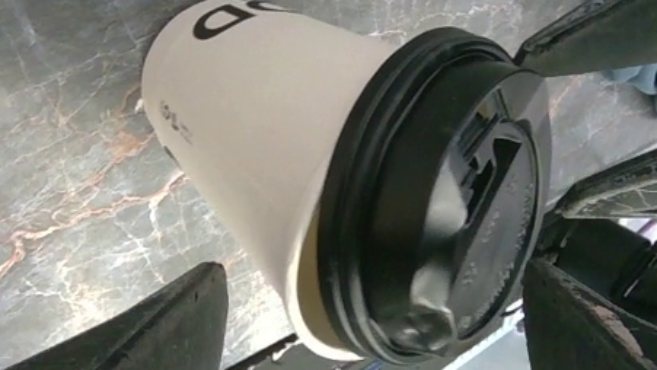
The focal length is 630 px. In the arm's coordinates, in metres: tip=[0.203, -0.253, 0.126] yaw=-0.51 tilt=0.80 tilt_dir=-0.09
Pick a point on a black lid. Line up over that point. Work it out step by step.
Black lid: pixel (431, 203)
Where the gripper would land: (371, 275)
Gap right in the image: about 0.009 m
Gap up in the image: about 0.021 m
Image right, in the arm's axes = (cos(yaw), sin(yaw)) = (cos(-0.51), sin(-0.51)) = (0.873, -0.488)
Image up, in the arm's axes = (-sin(yaw), cos(yaw)) = (0.488, 0.873)
Move = gap right * image right + gap up * image up = 0.009 * (0.873, -0.488) + 0.021 * (0.488, 0.873) = (0.018, 0.014) m
Target = tip + move = (0.203, -0.253) + (0.018, 0.014) = (0.221, -0.239) m
Length of the move = sqrt(0.018^2 + 0.014^2) = 0.023 m
Already lined up (within 0.02 m)? 0.023 >= 0.02, so no
